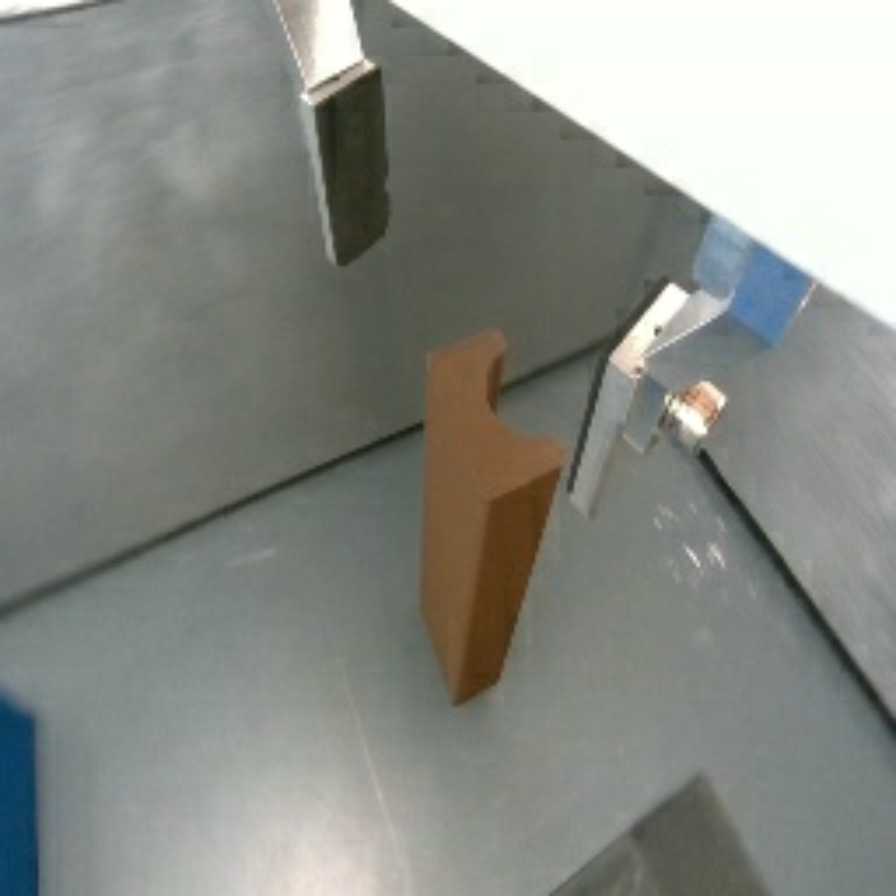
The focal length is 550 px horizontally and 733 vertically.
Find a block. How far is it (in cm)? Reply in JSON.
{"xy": [491, 488], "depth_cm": 16.4}
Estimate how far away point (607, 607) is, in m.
0.312
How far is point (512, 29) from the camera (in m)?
0.087
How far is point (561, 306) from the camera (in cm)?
38.0
